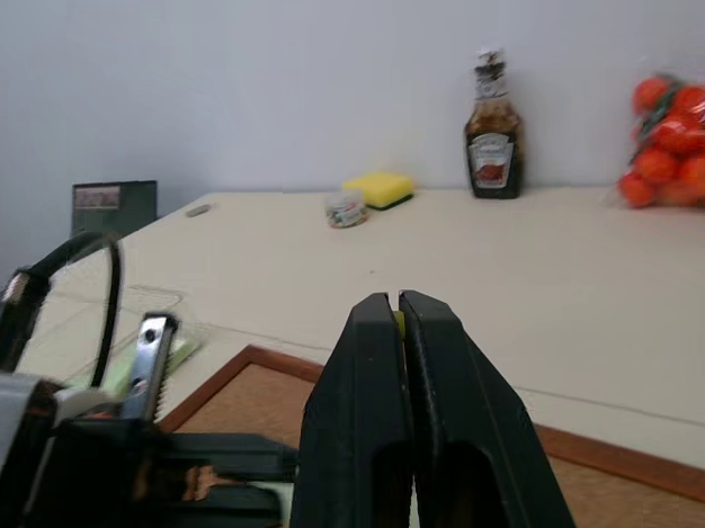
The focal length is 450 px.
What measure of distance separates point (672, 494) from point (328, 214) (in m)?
0.515

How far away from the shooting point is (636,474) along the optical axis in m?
0.224

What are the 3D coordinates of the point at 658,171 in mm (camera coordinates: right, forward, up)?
(326, 473, 99)

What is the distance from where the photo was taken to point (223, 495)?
0.510 feet

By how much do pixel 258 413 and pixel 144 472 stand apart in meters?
0.172

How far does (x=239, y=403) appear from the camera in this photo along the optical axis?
0.334 meters

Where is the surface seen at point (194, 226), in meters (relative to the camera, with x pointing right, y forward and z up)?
(-0.282, 0.790, 0.066)

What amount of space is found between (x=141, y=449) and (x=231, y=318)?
1.085ft

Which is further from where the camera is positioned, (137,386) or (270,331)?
(270,331)

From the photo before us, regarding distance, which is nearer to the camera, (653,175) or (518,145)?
(653,175)

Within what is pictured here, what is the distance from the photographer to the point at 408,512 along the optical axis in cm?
6.4

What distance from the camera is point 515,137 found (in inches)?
22.71

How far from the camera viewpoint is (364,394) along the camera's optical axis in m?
0.064

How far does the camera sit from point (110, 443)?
145 millimetres

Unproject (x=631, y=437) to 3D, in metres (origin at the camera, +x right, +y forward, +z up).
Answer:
(0.161, 0.256, -0.101)

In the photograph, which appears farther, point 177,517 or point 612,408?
point 612,408

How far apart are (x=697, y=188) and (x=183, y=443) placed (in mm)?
530

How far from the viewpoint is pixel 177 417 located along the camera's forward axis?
33.4 cm

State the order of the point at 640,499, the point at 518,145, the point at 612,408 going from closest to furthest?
the point at 640,499 → the point at 612,408 → the point at 518,145

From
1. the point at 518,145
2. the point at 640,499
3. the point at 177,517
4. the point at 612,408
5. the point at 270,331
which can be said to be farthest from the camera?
the point at 518,145

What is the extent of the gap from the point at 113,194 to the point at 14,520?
105.3 cm

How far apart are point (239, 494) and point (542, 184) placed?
595 mm

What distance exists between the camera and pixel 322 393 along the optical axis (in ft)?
0.224
